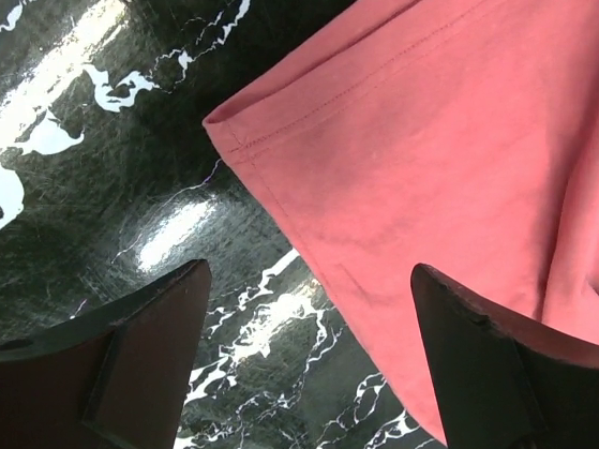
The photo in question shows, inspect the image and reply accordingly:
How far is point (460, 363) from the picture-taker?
4.00 inches

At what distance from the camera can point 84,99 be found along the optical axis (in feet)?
0.529

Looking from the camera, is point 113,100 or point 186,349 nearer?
point 186,349

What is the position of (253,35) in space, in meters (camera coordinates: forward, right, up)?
(0.167, -0.018, 0.075)

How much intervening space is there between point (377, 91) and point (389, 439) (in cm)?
24.2

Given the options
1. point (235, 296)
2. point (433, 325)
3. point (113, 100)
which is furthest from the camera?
point (235, 296)

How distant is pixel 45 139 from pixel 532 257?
0.257m

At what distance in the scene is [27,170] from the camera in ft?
0.546

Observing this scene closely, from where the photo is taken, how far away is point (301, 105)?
17.2 cm

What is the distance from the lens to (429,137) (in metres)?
0.198

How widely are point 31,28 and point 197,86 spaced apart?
5.8cm

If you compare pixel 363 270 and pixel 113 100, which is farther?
pixel 363 270

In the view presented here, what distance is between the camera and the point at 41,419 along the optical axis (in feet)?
0.205

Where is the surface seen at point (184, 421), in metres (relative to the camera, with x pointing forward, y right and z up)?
(0.239, -0.065, -0.112)

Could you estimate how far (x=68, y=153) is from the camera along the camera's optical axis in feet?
0.549

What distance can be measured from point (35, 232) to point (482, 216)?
21.6cm

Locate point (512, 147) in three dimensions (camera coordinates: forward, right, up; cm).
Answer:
(21.1, 11.1, 4.0)

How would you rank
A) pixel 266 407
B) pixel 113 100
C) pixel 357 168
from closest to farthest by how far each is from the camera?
pixel 113 100, pixel 357 168, pixel 266 407

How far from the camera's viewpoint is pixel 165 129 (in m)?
0.173

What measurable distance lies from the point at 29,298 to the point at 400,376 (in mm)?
203

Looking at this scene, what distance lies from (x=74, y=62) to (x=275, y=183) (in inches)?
3.52

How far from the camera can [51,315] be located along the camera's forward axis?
0.193 metres

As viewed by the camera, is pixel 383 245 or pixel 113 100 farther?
pixel 383 245
